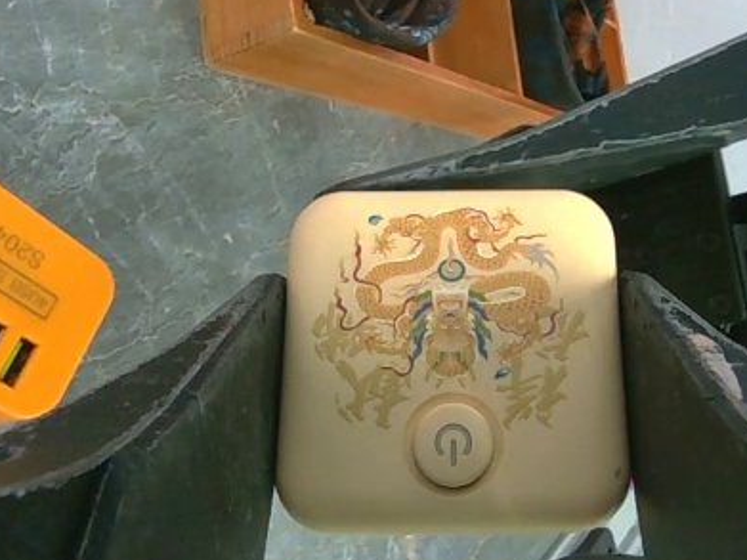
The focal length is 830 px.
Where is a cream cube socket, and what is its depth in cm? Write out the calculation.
Pixel: (455, 415)
Edge pixels: (452, 192), (452, 530)
Span in the image = 530 - 192 = 338 px
Actual span: about 5.5 cm
Depth = focal length * actual span / span in the image = 830 * 5.5 / 338 = 13.5 cm
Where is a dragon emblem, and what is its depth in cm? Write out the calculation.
Pixel: (444, 316)
Edge pixels: (318, 318), (583, 318)
Span in the image = 583 - 318 = 265 px
Actual span: about 4.4 cm
Depth = focal length * actual span / span in the image = 830 * 4.4 / 265 = 13.8 cm
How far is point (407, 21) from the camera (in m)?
0.353
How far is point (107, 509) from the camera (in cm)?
7.2
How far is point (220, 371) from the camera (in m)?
0.105
